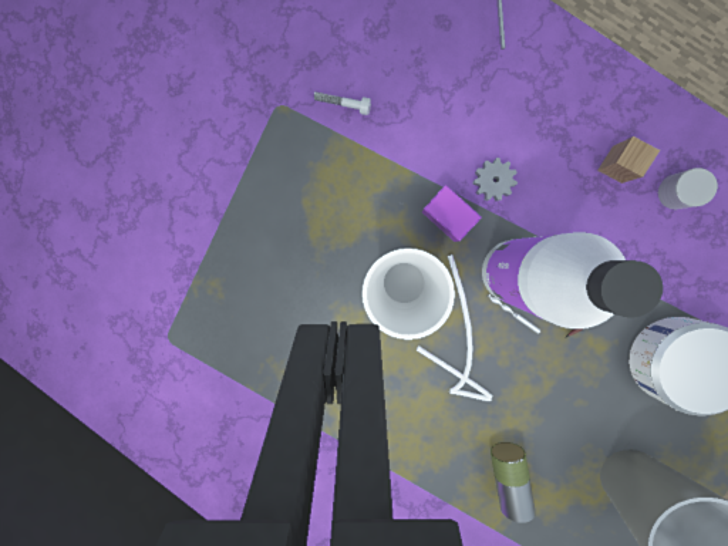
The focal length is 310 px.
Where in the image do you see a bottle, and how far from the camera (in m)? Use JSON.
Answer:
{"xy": [570, 279], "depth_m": 0.188}

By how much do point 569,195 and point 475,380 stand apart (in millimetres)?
210

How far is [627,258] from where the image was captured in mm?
309

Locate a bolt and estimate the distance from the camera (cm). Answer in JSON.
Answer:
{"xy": [346, 101], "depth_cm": 31.4}

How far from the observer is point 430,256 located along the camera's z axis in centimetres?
23.3

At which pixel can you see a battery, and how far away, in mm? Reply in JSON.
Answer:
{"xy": [512, 482], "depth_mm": 301}

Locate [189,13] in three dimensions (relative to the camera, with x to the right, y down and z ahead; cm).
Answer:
(-18.6, -27.8, 33.4)

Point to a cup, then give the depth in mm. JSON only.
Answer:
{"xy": [408, 293], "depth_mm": 327}

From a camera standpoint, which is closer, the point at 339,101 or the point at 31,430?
the point at 339,101

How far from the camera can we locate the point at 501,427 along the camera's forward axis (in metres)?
0.331

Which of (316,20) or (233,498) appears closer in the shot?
(316,20)

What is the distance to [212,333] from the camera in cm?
35.5

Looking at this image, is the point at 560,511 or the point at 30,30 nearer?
the point at 560,511

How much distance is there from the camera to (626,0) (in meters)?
1.064

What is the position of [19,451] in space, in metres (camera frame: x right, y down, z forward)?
(-0.414, 0.214, 0.375)

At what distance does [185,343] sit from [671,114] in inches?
21.74

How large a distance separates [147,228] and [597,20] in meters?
1.515

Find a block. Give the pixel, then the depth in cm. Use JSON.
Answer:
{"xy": [451, 213], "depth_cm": 29.5}

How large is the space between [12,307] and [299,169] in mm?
389

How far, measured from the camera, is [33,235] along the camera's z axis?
0.368 m

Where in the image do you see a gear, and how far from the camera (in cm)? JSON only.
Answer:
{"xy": [501, 178], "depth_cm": 30.7}

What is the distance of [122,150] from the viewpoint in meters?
0.351

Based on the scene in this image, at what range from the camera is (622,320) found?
12.32 inches
